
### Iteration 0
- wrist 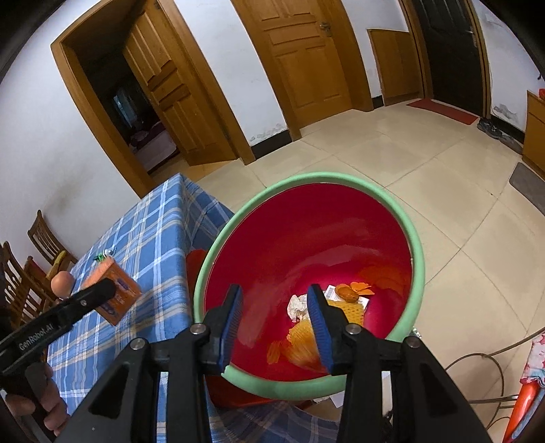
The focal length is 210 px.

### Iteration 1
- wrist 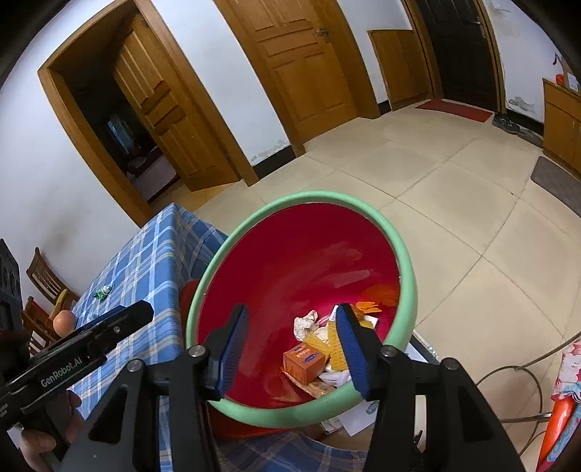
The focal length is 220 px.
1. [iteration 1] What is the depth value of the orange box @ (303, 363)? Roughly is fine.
Around 306 millimeters.
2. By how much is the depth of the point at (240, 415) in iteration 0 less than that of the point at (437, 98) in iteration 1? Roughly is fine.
1507 millimeters.
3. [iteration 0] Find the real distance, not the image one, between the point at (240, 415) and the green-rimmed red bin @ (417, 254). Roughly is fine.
Around 254 millimeters.
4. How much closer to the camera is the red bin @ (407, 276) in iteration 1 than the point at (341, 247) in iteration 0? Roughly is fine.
178 millimeters.
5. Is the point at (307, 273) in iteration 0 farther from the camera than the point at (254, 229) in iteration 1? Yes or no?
Yes.
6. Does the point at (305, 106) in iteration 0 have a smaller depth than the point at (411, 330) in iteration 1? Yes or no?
No.
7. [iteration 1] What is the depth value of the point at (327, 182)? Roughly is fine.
Around 1290 millimeters.
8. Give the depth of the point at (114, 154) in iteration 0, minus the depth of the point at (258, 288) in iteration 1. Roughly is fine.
817 millimeters.
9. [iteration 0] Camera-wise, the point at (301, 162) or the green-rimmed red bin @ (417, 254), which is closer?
The green-rimmed red bin @ (417, 254).
